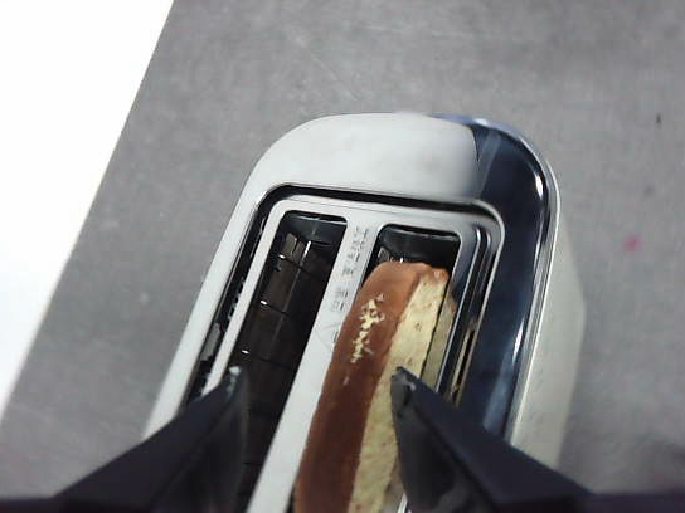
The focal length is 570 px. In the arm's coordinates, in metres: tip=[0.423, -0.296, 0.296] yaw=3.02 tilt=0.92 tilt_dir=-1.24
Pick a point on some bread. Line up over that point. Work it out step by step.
Bread: at (377, 397)
Spot straight below the gripper: (552, 482)
Gap right in the image ≈ -0.008 m
Gap up in the image ≈ 0.008 m
Image right, in the arm's axes = (cos(yaw), sin(yaw)) = (cos(3.02), sin(3.02)) = (-0.993, 0.121)
Image up, in the arm's axes = (-sin(yaw), cos(yaw)) = (-0.121, -0.993)
Move = gap right * image right + gap up * image up = -0.008 * (-0.993, 0.121) + 0.008 * (-0.121, -0.993) = (0.007, -0.009) m
Goal = tip + move = (0.423, -0.296) + (0.007, -0.009) = (0.430, -0.305) m
Distance to move = sqrt(0.007^2 + (-0.009)^2) = 0.011 m
Lined up to begin with (within 0.02 m)? 0.011 < 0.02, so yes
